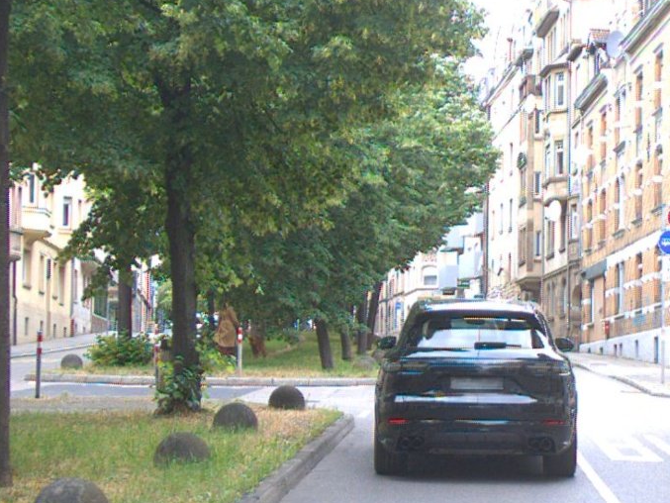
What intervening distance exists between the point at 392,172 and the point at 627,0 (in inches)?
1000

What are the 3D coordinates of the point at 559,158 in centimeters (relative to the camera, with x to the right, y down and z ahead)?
(1093, -431, 7746)

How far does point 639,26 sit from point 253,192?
44.5 metres

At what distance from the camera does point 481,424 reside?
14258 millimetres

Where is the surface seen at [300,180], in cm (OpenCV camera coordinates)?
(-44, -87, 2101)

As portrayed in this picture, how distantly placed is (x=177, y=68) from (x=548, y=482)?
6293 millimetres

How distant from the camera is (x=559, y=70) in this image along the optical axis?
7723 centimetres

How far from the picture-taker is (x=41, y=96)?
766 inches

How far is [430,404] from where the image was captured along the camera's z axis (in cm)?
1425

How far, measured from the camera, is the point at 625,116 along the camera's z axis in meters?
62.9

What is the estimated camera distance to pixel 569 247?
74273mm

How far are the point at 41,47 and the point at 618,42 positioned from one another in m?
46.6

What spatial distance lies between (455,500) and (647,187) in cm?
4479

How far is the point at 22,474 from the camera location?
42.9 feet

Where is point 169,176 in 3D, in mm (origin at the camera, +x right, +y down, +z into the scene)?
(-2044, -885, 20335)

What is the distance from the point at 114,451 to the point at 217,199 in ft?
21.8

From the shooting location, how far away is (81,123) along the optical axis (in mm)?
20945

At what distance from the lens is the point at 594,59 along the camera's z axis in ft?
230
